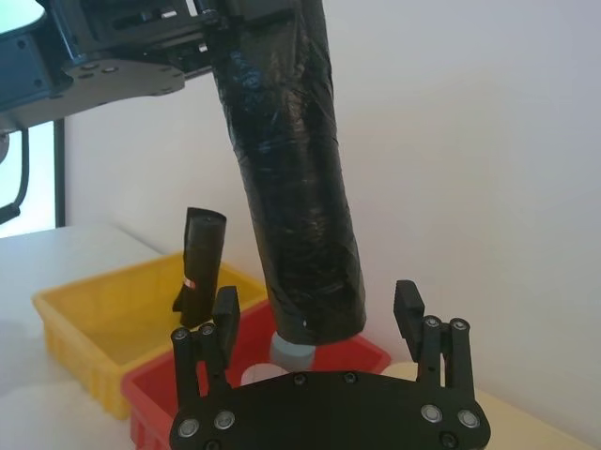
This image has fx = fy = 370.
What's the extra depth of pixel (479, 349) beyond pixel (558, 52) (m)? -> Pixel (479, 349) sits 0.106 meters further back.
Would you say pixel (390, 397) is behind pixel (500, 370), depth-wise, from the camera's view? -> No
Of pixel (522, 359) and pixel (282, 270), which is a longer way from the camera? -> Pixel (522, 359) is further away.
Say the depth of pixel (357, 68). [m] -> About 0.434 meters from the camera.
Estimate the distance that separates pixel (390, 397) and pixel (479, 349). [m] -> Around 0.372 meters, point to point.
